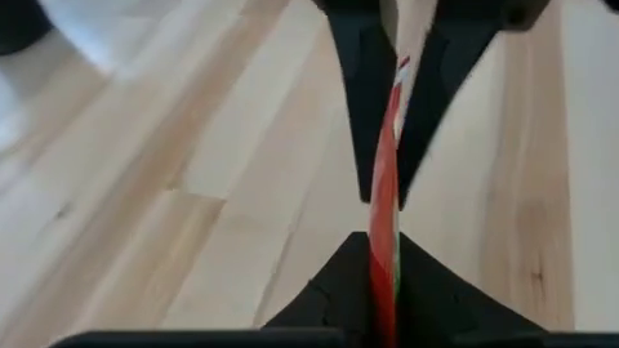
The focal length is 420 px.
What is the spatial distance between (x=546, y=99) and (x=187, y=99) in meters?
0.24

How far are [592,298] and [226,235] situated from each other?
17.5 centimetres

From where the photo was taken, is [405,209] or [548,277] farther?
[405,209]

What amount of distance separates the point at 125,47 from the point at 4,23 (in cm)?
11.2

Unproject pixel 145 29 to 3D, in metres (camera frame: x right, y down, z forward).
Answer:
(-0.151, -0.134, 0.399)

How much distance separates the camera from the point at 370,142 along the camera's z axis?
0.407 feet

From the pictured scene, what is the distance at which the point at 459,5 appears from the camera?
10.8cm

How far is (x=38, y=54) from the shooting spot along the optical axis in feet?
1.33

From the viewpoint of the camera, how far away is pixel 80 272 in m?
0.23

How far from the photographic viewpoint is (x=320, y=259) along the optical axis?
205 millimetres

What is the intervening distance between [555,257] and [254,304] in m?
0.14

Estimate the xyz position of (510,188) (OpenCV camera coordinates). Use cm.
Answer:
(10.4, 0.8, 20.9)

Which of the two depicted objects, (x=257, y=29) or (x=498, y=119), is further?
(x=257, y=29)

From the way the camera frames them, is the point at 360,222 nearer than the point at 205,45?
Yes

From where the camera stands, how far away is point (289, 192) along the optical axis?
9.33 inches

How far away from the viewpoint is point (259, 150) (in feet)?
0.87

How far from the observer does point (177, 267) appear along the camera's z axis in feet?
0.72

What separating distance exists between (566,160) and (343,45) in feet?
0.53

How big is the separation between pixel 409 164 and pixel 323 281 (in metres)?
0.06

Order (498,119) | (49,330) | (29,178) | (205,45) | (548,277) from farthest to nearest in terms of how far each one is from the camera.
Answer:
(205,45) > (29,178) > (498,119) > (49,330) > (548,277)

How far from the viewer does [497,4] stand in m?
0.10

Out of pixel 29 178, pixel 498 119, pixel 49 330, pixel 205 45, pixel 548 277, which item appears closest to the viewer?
pixel 548 277

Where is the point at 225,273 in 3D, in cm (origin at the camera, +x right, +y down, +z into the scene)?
(-4.1, 5.0, 21.0)
